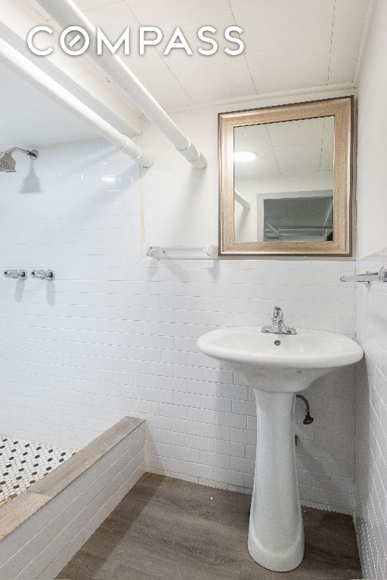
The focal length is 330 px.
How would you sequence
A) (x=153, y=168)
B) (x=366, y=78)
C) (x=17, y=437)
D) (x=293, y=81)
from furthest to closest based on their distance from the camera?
(x=17, y=437) > (x=153, y=168) > (x=293, y=81) > (x=366, y=78)

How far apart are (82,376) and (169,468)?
810 millimetres

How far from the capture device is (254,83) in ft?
5.50

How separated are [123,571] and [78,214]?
1.91 metres

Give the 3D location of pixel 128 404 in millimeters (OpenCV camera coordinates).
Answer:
(-415, 727, 2082)

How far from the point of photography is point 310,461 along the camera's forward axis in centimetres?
175

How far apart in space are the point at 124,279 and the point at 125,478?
3.78 feet

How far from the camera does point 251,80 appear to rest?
5.41 ft

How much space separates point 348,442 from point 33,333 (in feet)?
6.82

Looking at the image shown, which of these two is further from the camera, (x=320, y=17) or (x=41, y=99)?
(x=41, y=99)

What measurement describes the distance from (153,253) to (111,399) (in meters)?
1.01

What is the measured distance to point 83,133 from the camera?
205cm

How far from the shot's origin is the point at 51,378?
2.27 m

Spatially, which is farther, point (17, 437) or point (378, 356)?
point (17, 437)

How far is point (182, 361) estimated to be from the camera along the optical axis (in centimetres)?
196

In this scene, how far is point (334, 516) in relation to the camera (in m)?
1.69

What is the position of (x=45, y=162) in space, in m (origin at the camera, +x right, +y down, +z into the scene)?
(-1.01, -0.87, 2.24)

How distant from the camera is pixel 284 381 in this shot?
129cm

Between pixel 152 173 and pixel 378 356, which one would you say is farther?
pixel 152 173

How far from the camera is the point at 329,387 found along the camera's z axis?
5.60 feet

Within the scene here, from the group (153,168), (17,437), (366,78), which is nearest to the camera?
(366,78)

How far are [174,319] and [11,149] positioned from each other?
1.47m

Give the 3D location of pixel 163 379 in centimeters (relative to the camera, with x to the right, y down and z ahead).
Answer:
(-18, 55, 200)
